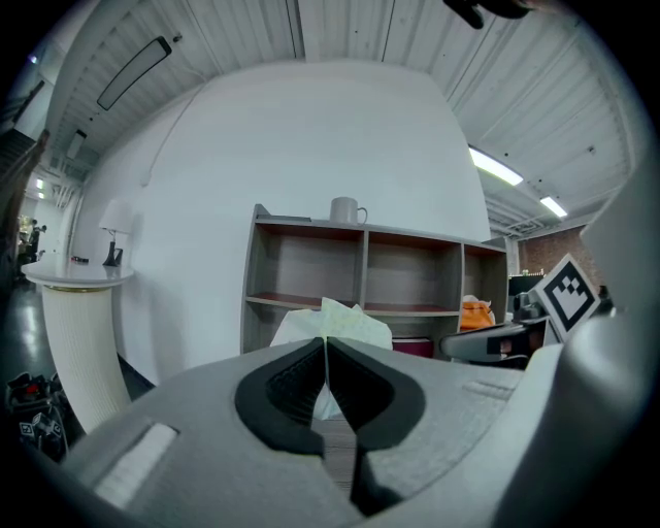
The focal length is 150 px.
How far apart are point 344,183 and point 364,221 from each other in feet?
0.550

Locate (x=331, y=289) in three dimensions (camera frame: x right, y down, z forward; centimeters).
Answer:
(0.9, 8.9, 51.0)

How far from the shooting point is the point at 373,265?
1.695 ft

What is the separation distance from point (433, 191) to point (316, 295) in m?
0.629

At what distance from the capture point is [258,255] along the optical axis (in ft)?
1.452

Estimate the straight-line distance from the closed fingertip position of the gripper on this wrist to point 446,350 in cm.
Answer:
15.7

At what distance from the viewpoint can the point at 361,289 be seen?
0.380 m

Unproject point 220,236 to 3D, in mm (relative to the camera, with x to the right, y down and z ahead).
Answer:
(-420, -100, 528)

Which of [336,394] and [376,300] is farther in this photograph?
[376,300]

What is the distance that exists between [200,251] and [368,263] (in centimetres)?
65.4

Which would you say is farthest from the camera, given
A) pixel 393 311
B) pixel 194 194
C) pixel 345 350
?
pixel 194 194

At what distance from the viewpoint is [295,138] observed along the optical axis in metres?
0.568

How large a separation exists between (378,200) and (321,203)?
0.213 metres

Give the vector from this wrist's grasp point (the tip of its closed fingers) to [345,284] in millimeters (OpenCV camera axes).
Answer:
(49, 19, 401)

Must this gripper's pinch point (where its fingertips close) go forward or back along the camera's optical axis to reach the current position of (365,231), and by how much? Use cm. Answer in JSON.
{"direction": "forward", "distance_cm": 28.4}

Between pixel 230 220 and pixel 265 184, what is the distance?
19.6 centimetres

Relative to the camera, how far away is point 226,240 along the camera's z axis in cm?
52.6

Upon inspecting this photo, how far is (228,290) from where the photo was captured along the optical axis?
50.8cm

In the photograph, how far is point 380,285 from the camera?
1.673 feet

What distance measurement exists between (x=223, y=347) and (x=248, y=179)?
669 mm

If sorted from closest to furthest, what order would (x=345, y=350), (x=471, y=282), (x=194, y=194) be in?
(x=345, y=350), (x=471, y=282), (x=194, y=194)

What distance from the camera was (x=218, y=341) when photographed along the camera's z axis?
0.488 m

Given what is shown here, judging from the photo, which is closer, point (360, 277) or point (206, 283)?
point (360, 277)

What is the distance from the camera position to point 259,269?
1.487ft

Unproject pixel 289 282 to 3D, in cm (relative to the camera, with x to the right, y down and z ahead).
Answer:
(-13.3, 6.7, 51.4)

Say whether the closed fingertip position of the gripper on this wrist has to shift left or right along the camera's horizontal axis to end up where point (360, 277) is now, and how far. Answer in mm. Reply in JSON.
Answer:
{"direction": "right", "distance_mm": 76}

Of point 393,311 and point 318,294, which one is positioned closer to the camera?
point 393,311
